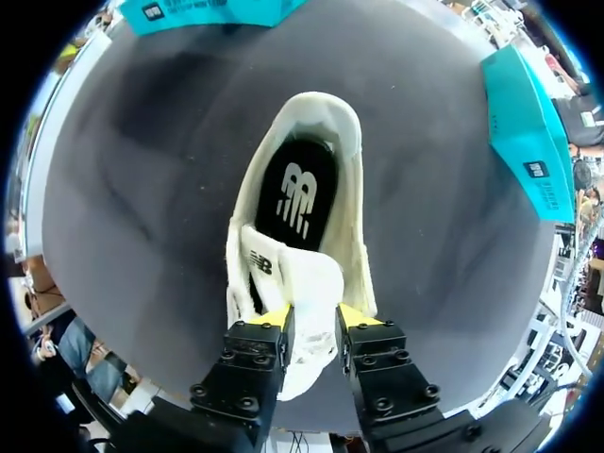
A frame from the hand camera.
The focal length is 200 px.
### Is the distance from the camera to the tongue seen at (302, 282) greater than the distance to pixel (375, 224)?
No.

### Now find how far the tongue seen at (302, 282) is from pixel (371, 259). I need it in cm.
13.6cm.

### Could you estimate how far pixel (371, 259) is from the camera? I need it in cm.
21.8cm.

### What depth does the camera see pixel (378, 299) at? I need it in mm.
224mm.

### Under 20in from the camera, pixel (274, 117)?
Yes.

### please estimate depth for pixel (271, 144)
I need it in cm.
11.2cm.

